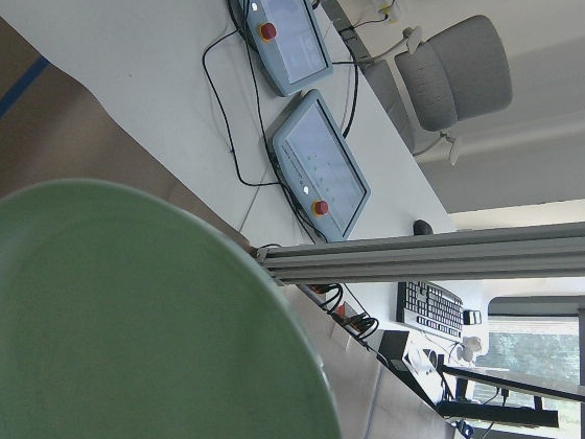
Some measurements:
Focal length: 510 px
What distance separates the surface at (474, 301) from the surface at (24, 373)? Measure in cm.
160.5cm
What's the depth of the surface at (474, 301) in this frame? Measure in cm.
164.1cm
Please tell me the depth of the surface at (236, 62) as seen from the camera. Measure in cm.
91.2cm
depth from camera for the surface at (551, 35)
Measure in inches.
86.9in
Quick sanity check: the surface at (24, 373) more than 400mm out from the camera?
No
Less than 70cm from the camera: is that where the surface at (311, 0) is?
No
